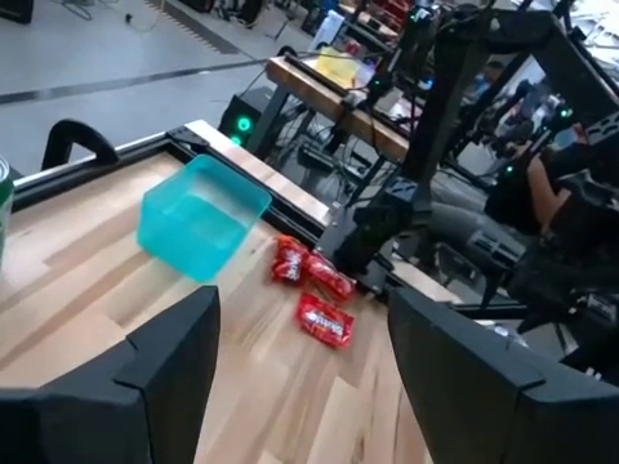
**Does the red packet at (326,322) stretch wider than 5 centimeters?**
Yes

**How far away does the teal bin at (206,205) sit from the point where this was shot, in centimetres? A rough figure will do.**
65 centimeters

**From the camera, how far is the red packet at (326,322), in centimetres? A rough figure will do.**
56 centimeters

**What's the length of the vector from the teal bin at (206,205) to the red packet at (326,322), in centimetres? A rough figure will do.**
26 centimeters

